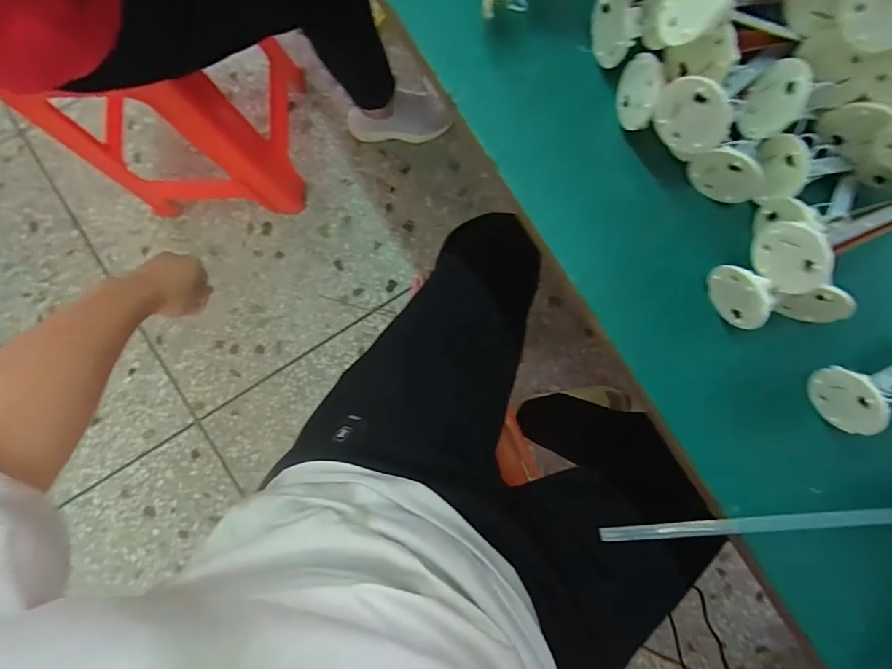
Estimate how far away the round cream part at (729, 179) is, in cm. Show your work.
Edges: (686, 175), (764, 175)
True size ≈ 4.5 cm
Size in pixels = 764 - 686 = 78 px
Focal length ≈ 430 px
Depth = focal length × true size / size in pixels = 430 × 4.5 / 78 = 24.8 cm
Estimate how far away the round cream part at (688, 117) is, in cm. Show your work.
Edges: (689, 75), (688, 158)
True size ≈ 4.4 cm
Size in pixels = √((689 - 688)² + (158 - 75)²) = 83 px
Depth = focal length × true size / size in pixels = 430 × 4.4 / 83 = 22.8 cm
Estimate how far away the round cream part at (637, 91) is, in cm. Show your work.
Edges: (653, 54), (624, 130)
True size ≈ 4.8 cm
Size in pixels = √((653 - 624)² + (130 - 54)²) = 81 px
Depth = focal length × true size / size in pixels = 430 × 4.8 / 81 = 25.5 cm
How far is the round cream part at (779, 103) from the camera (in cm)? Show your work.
Edges: (809, 65), (742, 137)
True size ≈ 5.5 cm
Size in pixels = √((809 - 742)² + (137 - 65)²) = 98 px
Depth = focal length × true size / size in pixels = 430 × 5.5 / 98 = 24.1 cm
